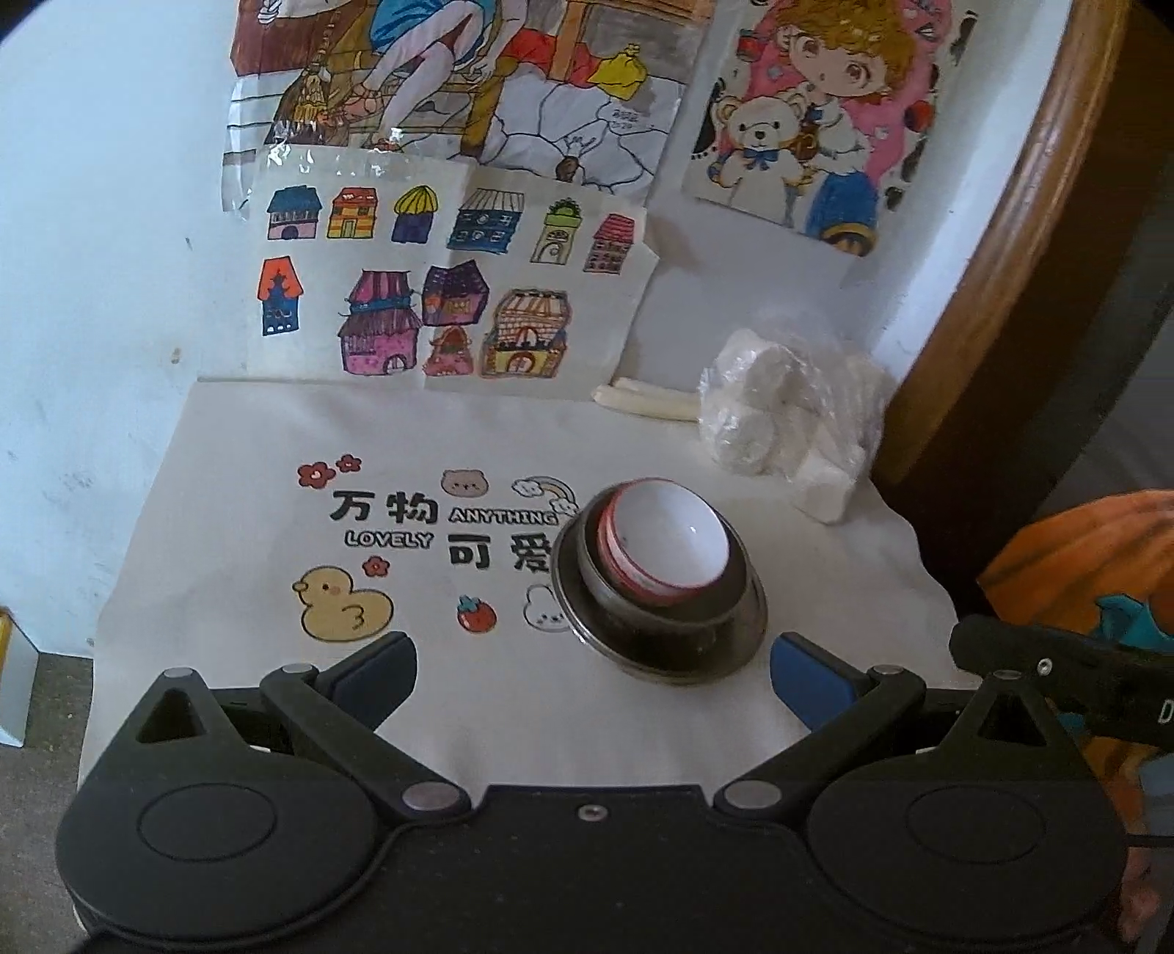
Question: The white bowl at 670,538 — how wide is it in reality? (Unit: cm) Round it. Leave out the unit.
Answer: 9

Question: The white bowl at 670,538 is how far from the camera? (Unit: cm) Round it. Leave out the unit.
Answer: 38

